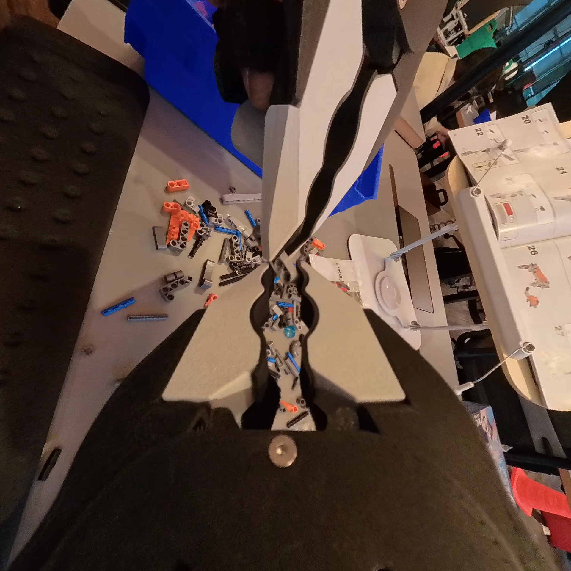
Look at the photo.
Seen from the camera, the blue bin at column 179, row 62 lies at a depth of 231 mm.
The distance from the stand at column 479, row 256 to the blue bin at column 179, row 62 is 392 mm.
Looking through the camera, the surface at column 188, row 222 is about 246 mm away.
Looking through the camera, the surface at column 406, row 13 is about 96 mm away.
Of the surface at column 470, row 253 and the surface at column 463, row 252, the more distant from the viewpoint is the surface at column 463, row 252.
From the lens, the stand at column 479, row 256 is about 297 mm away.
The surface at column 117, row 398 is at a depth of 63 mm.
